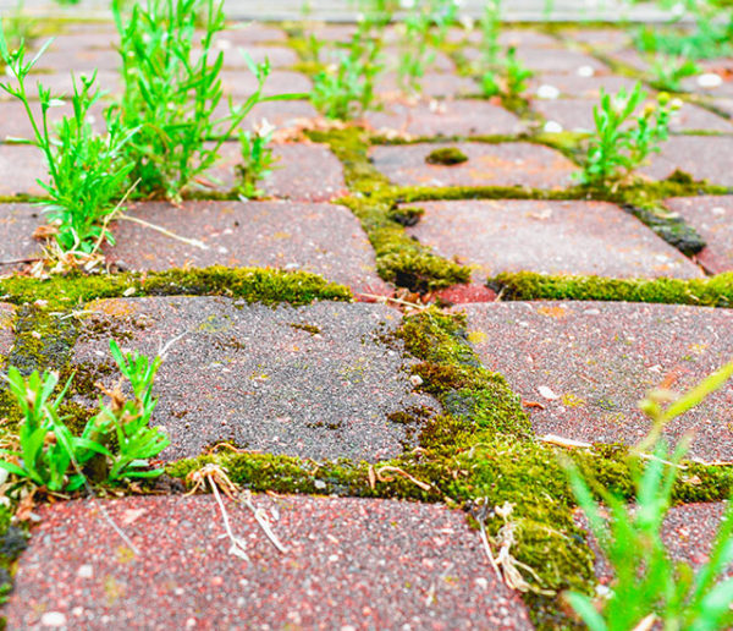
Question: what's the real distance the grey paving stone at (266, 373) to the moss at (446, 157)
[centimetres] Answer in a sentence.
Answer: As the crow flies, the grey paving stone at (266, 373) to the moss at (446, 157) is 31.1 centimetres.

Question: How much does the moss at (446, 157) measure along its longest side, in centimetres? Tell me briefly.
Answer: At its longest, the moss at (446, 157) measures roughly 2.9 centimetres.

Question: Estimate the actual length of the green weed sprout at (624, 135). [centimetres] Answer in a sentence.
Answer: Taking its longest dimension, the green weed sprout at (624, 135) measures about 7.7 centimetres.

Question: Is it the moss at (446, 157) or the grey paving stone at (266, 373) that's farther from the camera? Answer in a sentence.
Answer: Between the moss at (446, 157) and the grey paving stone at (266, 373), the greater distance from the camera belongs to the moss.

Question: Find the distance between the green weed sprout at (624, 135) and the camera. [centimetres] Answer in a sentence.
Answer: Measured from the camera, the green weed sprout at (624, 135) is 74.8 centimetres away.

